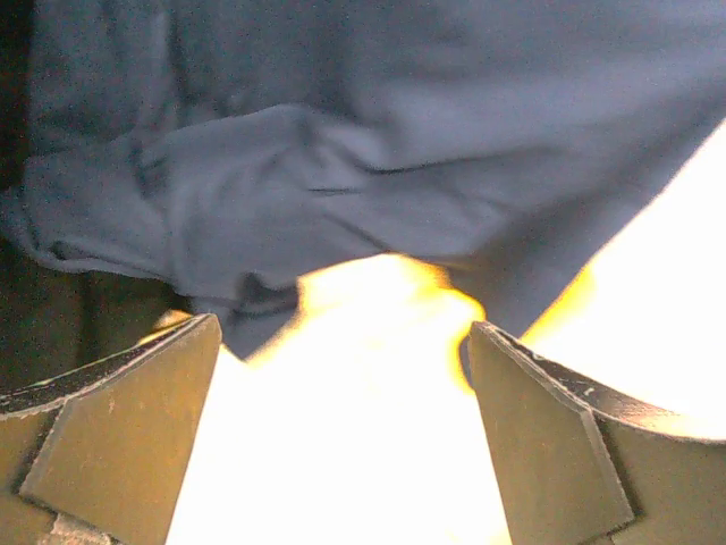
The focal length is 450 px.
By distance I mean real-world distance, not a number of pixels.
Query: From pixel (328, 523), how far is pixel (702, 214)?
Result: 51.0 cm or so.
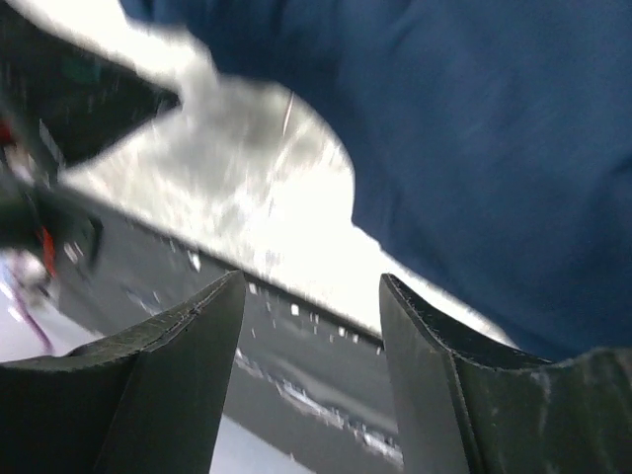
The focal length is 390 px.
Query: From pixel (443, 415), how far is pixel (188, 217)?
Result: 29.0 cm or so.
